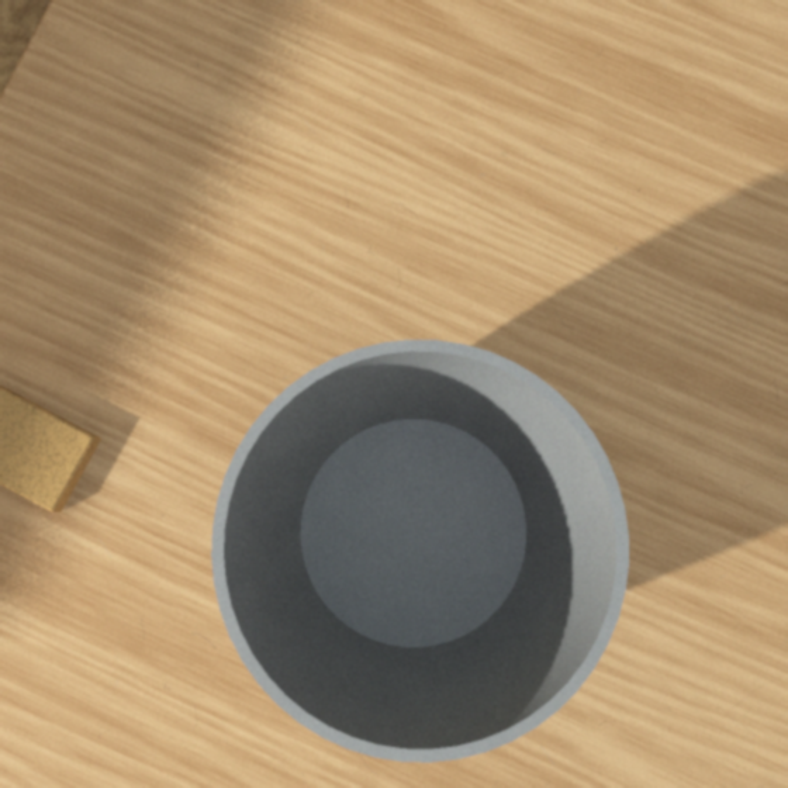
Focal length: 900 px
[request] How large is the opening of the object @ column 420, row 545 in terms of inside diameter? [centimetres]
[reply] 11
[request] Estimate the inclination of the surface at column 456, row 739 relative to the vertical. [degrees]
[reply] 2
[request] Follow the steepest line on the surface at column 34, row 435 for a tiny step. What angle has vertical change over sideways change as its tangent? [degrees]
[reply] 0
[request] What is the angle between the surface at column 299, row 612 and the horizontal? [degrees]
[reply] 79
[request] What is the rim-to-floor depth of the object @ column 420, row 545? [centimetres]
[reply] 10
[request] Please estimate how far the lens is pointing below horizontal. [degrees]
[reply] 84
